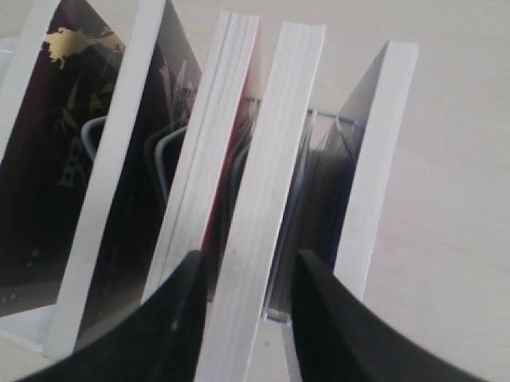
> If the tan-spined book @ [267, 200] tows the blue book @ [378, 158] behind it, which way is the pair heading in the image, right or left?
Left
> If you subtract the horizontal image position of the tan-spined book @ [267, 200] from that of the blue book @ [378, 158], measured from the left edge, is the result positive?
Yes
